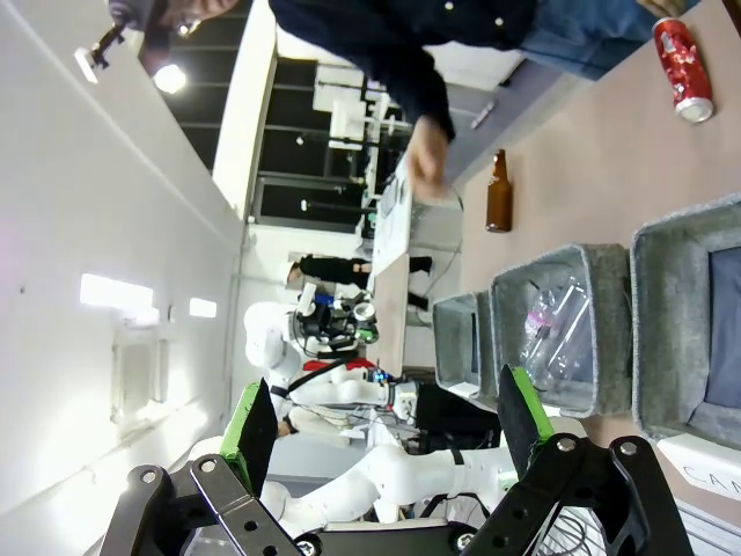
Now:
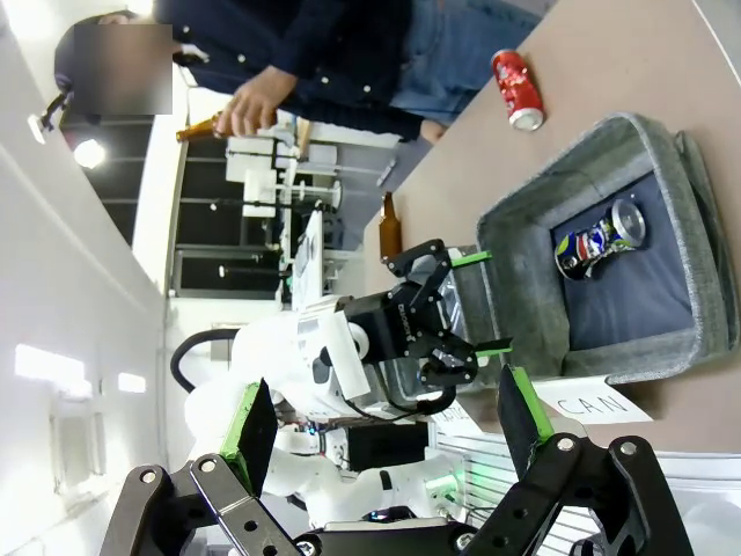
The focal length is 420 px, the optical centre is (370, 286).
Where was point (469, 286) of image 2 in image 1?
[605, 297]
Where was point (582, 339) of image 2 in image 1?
[720, 393]
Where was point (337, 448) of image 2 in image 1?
[405, 403]
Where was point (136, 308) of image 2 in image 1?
[212, 234]
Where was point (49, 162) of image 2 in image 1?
[124, 89]
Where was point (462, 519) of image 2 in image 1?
hidden
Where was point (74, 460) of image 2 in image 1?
[135, 387]
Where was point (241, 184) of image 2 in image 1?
[328, 114]
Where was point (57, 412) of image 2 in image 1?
[121, 340]
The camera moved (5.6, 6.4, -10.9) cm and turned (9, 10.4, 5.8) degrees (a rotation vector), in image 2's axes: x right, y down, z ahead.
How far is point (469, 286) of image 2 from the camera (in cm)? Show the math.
In image 1: (605, 297)
Lens distortion: too large to triangulate
Depth by eye: about 59.7 cm
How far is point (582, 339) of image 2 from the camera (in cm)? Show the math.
In image 1: (720, 393)
Lens distortion: too large to triangulate
Depth by eye: about 46.7 cm
